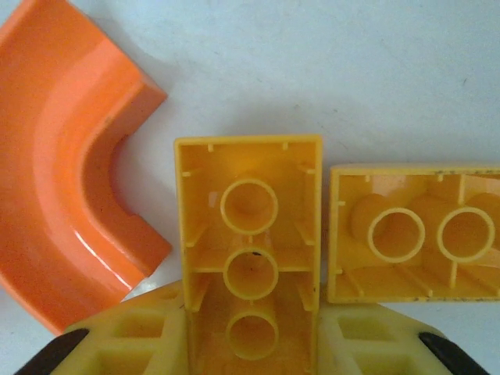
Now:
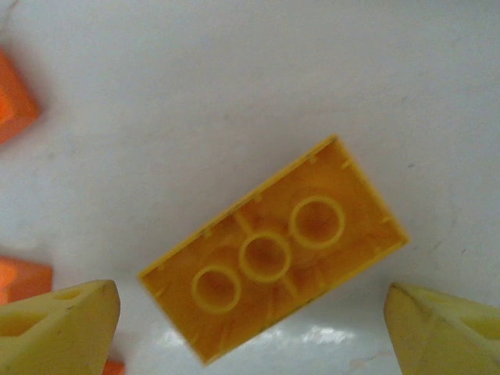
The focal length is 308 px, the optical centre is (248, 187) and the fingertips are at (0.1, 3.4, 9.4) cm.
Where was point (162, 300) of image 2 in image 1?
[340, 212]
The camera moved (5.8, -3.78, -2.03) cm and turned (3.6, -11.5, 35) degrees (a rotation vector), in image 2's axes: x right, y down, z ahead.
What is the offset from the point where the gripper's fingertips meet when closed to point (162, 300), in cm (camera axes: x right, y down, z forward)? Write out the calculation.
Same point in image 1: (340, 212)
Lens distortion: small
Corrected for the turn = (340, 212) rotated by (-3.6, 11.5, -35) degrees = (412, 151)
Disparity in x = 412 - 162 = 250 px
Pixels from centre = 412 - 248 = 164 px
Depth = (focal length × move right - pixels from centre × move ahead) / disparity = (308 × 5.8 - 164 × (-2.03)) / 250 = (1786.4 - (-332.92)) / 250 = 2119.32 / 250 = 8.5 cm
Right of the camera = (x - centre x) × depth / focal length = (162 - 248) × 8.5 / 308 = -2.4 cm
Down from the camera = (y - centre y) × depth / focal length = (300 - 187) × 8.5 / 308 = 3.1 cm
Offset = (right, down, depth) - fingertips = (-2.4, 3.1, 8.5) - (0.1, 3.4, 9.4) = (-2.5, -0.3, -0.9) cm
Between the fingers? maybe
